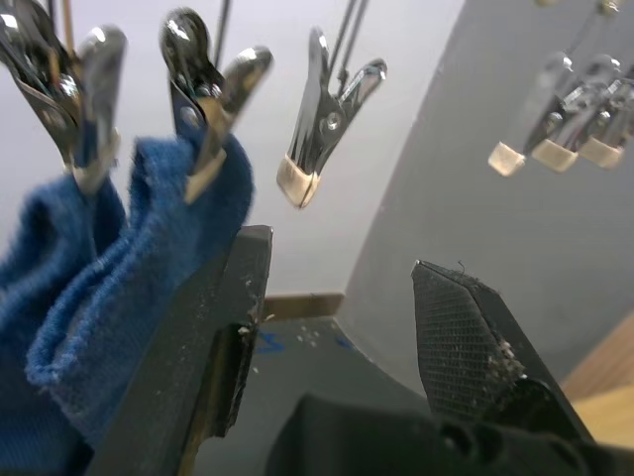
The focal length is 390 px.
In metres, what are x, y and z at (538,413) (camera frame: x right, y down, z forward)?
(0.035, 0.028, 0.062)

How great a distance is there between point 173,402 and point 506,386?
0.054 m

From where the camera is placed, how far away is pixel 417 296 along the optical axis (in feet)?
0.328

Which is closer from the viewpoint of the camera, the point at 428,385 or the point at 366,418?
the point at 366,418

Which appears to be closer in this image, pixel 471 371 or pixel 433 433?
pixel 433 433

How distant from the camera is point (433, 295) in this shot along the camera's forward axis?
0.092 metres

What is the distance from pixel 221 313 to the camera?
0.219ft

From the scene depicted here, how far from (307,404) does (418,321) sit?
58 mm

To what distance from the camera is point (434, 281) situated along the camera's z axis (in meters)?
0.093

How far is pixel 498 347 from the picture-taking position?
68mm

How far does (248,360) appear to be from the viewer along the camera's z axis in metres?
0.068

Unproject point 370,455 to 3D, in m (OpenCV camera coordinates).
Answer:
(0.005, 0.024, 0.042)

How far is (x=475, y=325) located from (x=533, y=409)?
0.055 ft

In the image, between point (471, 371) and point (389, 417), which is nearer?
point (389, 417)

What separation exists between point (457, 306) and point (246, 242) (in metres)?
0.047

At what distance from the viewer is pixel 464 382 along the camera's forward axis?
0.074 m

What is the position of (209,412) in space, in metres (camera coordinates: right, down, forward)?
(-0.018, 0.028, 0.062)

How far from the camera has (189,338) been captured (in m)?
0.063

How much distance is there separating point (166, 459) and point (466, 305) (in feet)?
0.196

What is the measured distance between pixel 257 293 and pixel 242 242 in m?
0.017

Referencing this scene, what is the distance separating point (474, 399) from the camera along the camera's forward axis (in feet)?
0.232
